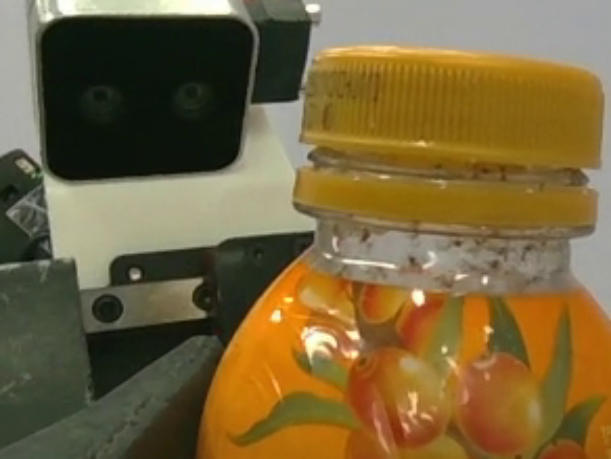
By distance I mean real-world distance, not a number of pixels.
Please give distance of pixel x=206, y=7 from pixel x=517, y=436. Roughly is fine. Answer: In the real scene, pixel x=206, y=7 and pixel x=517, y=436 are separated by 118 mm, point to point.
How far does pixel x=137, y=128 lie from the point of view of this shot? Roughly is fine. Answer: From where the picture was taken, pixel x=137, y=128 is about 197 mm away.
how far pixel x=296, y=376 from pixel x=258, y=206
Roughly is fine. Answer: From pixel x=296, y=376 to pixel x=258, y=206 it is 104 mm.
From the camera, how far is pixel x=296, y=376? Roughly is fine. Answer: Pixel x=296, y=376 appears at a camera distance of 108 mm.
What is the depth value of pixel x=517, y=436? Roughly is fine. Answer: The camera depth at pixel x=517, y=436 is 99 mm.
